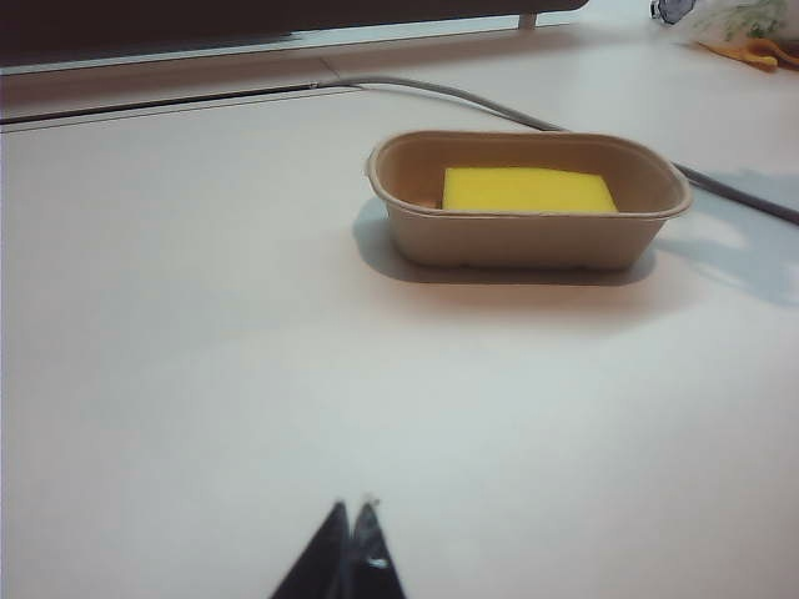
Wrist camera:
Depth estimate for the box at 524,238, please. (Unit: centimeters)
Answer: 31.1
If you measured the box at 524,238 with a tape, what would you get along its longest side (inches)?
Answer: 6.8
